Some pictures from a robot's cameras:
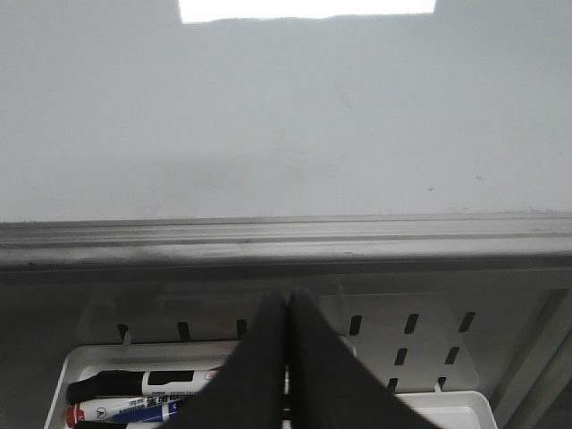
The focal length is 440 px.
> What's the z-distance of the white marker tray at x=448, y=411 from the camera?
37.8cm
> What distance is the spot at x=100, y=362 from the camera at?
30.9cm
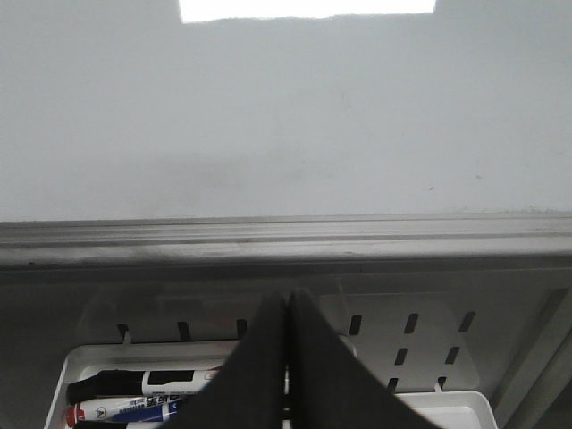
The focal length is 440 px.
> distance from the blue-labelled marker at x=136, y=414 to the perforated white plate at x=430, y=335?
20.6cm
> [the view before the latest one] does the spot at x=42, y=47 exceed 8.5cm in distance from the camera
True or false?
true
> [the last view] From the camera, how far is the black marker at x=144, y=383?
29.3cm
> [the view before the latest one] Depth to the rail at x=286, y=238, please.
19.7cm
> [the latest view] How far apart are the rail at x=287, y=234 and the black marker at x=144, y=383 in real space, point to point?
17.2cm
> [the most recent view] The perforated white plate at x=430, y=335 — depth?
31.7cm
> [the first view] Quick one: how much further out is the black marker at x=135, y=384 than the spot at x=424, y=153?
8.8cm
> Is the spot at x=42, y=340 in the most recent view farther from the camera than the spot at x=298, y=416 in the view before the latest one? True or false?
true
